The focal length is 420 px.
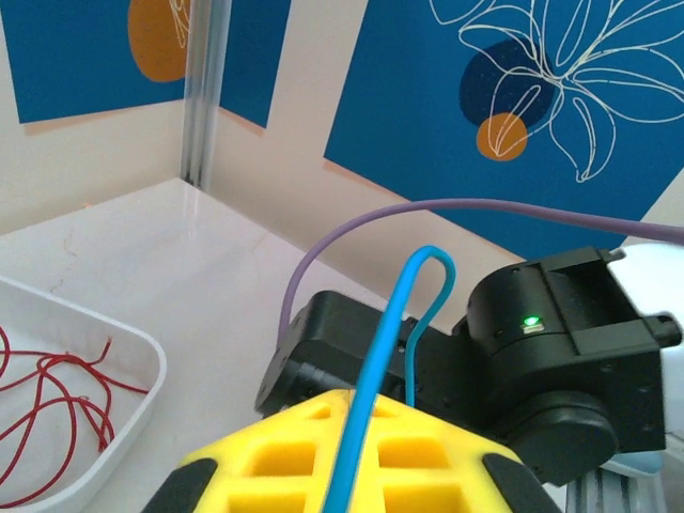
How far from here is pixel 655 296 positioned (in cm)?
15.8

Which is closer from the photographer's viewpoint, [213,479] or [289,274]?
[213,479]

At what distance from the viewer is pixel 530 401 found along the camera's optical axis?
0.158 m

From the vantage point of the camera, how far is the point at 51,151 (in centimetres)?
52.9

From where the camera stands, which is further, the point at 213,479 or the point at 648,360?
the point at 648,360

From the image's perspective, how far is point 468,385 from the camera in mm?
194

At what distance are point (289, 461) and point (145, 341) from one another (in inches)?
13.67

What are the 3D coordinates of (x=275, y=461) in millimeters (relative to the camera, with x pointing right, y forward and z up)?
(-12, 72, -36)

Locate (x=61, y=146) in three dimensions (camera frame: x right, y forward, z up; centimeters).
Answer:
(-36.3, 53.7, 14.1)

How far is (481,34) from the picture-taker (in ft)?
1.613

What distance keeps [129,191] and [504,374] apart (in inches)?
26.49

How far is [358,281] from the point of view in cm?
71.5

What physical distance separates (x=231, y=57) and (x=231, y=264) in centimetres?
33.2

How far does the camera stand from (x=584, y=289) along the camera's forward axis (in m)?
0.181

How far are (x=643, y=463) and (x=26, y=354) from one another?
64.8cm

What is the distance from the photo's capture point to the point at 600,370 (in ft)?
0.482

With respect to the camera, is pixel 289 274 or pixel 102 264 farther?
pixel 289 274
